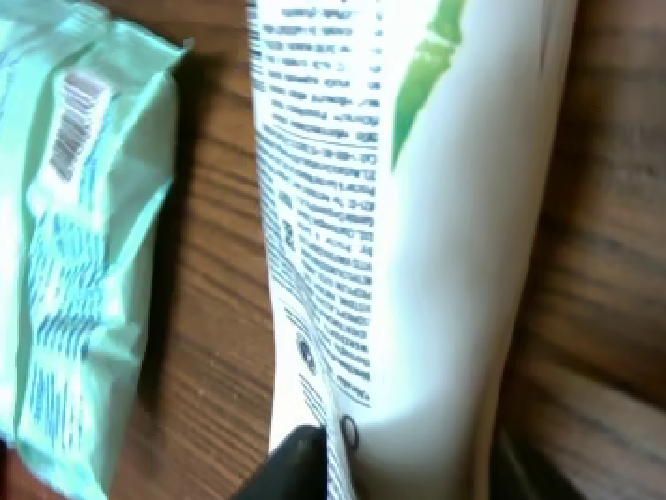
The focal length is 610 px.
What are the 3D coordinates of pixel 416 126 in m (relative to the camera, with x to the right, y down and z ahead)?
(0.011, -0.016, 0.079)

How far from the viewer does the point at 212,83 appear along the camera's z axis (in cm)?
15.1

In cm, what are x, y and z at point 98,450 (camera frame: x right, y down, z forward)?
(-6.3, 5.4, 17.4)

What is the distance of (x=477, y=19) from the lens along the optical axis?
75mm

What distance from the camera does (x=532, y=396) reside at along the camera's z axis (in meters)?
0.113

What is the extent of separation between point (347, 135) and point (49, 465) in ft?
0.481

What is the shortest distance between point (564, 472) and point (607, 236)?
4.6 centimetres

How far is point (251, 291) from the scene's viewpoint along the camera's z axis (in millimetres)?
154

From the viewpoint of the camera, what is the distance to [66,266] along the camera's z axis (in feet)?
0.535

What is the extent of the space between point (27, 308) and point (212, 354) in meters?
0.050

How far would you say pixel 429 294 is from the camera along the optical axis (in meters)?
0.084

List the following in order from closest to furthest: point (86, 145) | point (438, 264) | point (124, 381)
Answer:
1. point (438, 264)
2. point (86, 145)
3. point (124, 381)

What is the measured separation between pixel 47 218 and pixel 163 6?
0.196 ft

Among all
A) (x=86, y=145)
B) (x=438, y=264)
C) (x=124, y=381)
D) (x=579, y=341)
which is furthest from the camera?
(x=124, y=381)

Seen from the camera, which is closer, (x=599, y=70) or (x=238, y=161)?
(x=599, y=70)

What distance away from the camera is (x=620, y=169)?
96 mm

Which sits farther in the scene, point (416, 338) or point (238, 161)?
point (238, 161)

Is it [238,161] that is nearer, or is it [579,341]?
[579,341]

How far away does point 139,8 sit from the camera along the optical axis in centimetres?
16.2

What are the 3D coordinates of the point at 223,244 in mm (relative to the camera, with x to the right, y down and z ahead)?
(-27, -2, 158)

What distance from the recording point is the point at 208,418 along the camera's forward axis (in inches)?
6.84

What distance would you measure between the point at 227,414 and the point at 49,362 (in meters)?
0.048
